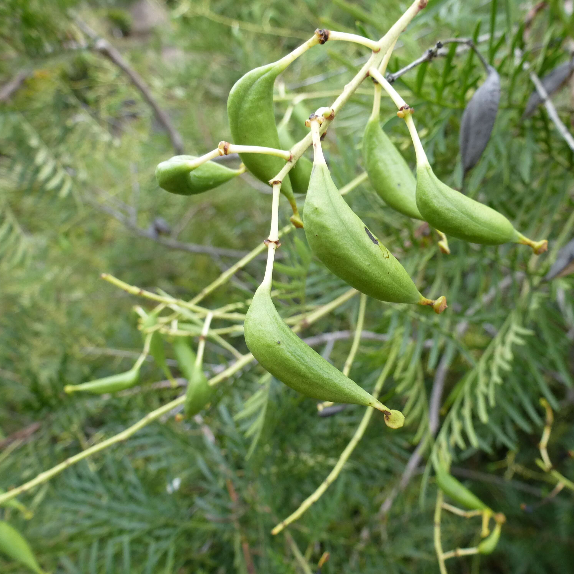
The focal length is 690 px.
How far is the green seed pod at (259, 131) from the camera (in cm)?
11.7
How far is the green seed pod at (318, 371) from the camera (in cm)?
10.8
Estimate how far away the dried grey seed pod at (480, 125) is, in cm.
14.6
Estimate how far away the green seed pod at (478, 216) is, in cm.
11.7
